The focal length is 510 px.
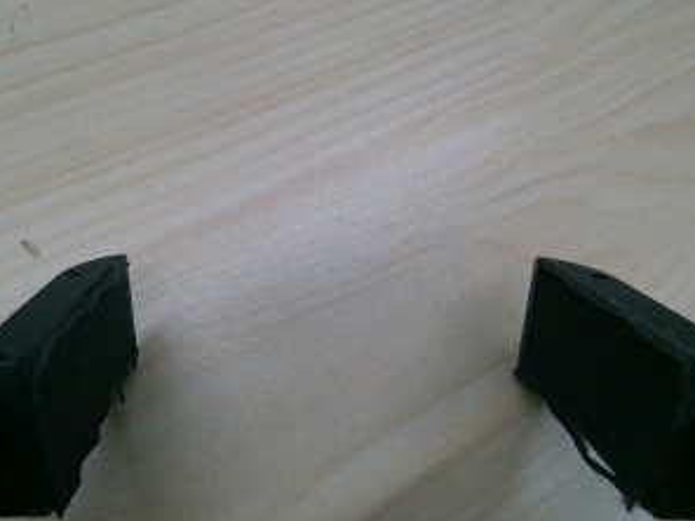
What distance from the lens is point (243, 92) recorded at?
5.37 inches

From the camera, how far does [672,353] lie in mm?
66

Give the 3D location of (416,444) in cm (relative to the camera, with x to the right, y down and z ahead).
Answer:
(1.3, 3.5, 9.7)

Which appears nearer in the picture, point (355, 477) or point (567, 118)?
point (355, 477)

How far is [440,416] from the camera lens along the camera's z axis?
0.329ft

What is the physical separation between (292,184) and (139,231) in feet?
0.124

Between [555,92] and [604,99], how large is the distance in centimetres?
1.3

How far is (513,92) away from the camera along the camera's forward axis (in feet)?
0.480

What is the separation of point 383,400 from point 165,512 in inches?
1.77

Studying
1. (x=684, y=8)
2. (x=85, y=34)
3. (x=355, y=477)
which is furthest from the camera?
(x=684, y=8)

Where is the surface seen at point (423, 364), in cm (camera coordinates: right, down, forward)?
(1.5, 2.1, 10.5)

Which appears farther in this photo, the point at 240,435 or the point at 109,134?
the point at 109,134

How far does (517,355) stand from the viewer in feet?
0.356

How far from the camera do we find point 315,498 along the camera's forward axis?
0.091 m

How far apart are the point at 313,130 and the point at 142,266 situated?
0.056 metres

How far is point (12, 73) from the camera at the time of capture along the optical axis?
132mm

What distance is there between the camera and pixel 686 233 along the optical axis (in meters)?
0.128

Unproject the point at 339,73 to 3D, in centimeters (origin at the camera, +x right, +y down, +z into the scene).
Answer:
(-0.3, -5.2, 14.3)

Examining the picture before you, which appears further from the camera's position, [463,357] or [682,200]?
[682,200]

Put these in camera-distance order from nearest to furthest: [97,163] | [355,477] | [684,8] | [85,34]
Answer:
[355,477] → [97,163] → [85,34] → [684,8]

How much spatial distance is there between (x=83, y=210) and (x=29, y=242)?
0.014m

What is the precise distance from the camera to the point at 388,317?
0.358 ft

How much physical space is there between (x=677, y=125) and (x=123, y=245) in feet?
0.477
